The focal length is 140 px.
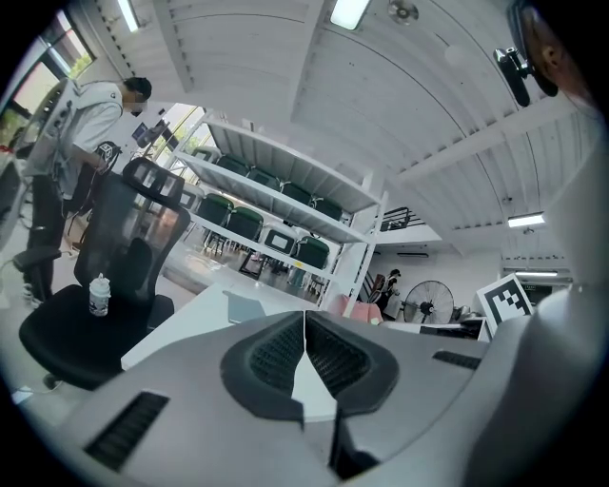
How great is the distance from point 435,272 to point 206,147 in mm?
6041

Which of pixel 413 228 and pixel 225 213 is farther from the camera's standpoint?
pixel 413 228

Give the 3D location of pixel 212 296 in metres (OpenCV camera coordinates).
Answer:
(-0.379, 0.229, 0.517)

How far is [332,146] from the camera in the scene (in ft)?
6.694

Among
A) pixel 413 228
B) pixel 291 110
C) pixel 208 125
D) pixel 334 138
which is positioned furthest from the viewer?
pixel 413 228

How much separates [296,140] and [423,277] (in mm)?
5284

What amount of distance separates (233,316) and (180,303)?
4.358 feet

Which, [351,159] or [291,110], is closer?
[291,110]

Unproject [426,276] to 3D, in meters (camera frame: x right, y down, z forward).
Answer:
(4.007, 1.161, 3.827)

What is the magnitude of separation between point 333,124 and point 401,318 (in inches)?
216.93

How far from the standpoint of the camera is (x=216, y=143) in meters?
1.366

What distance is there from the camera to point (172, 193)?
0.592 metres

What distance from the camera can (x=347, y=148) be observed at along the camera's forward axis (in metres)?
2.083

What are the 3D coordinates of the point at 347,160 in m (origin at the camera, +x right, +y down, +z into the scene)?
(0.693, -1.292, 2.079)

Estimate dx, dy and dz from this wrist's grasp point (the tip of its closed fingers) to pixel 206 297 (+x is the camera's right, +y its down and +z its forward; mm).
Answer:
(-392, 167, 370)

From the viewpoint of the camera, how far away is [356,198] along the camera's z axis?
1553 millimetres

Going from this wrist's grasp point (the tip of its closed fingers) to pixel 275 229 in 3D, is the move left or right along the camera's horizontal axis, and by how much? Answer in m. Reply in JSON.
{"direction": "left", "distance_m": 0.262}

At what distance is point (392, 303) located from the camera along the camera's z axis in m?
4.405

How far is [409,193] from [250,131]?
2687 mm

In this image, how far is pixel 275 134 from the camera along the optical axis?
2110 millimetres

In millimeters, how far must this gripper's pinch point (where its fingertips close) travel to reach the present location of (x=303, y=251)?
1196

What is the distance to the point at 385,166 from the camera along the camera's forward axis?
7.047 ft

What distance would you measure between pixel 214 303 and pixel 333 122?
2.503 meters

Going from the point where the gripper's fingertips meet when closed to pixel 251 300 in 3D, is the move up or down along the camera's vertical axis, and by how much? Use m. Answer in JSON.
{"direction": "down", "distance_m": 0.231}

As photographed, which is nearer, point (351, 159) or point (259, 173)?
point (259, 173)

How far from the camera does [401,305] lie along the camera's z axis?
4116 mm

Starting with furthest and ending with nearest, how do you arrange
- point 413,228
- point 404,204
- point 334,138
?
point 413,228 > point 404,204 > point 334,138
